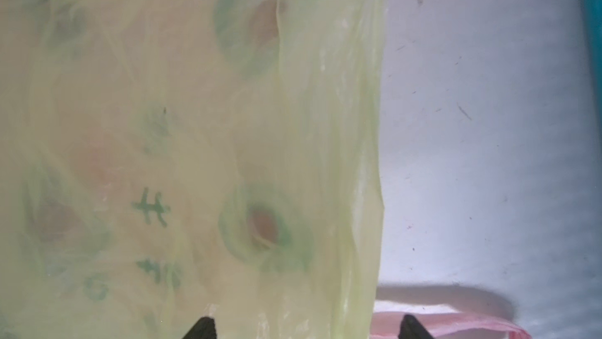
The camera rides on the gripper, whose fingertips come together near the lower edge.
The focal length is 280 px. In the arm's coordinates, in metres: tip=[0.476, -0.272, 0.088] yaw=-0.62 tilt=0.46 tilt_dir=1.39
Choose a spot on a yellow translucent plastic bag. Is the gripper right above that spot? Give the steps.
Yellow translucent plastic bag: pixel (130, 143)
Where the gripper would land: (333, 258)
Gap right in the picture ≈ -0.107 m
Gap up in the picture ≈ 0.064 m
Picture right, in the arm's axes = (cos(yaw), sin(yaw)) = (cos(-0.62), sin(-0.62)) = (0.814, -0.581)
Picture up, in the arm's axes = (-sin(yaw), cos(yaw)) = (0.581, 0.814)
Move = gap right · picture right + gap up · picture up = -0.107 · (0.814, -0.581) + 0.064 · (0.581, 0.814) = (-0.050, 0.114) m
Target = tip + move = (0.476, -0.272) + (-0.050, 0.114) = (0.426, -0.158) m
Length of the move = √((-0.050)² + 0.114²) = 0.124 m
Lined up (within 0.02 m)? 0.124 ≥ 0.02, so no
